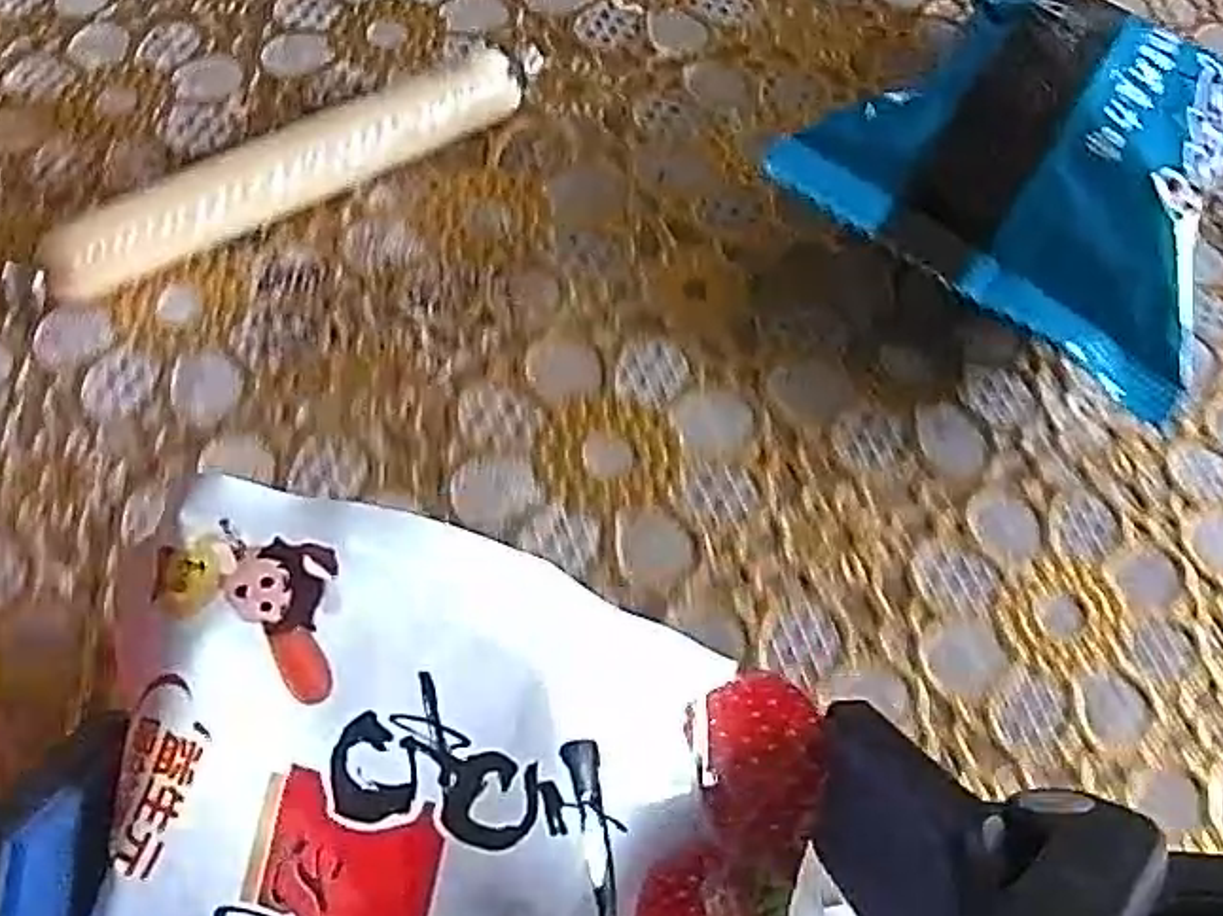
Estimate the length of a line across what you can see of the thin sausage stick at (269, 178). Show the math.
True size: about 8.0 cm
Endpoints: (45, 276), (513, 72)
Size in pixels = sqrt((513 - 45)^2 + (276 - 72)^2) = 511 px
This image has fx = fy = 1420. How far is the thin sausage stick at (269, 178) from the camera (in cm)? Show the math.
Depth = focal length * true size / size in pixels = 1420 * 8.0 / 511 = 22.2 cm
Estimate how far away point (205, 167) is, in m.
0.208
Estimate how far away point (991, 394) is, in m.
0.204
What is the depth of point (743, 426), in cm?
19.8
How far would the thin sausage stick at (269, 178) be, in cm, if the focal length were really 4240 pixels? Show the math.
Depth = focal length * true size / size in pixels = 4240 * 8.0 / 511 = 66.4 cm
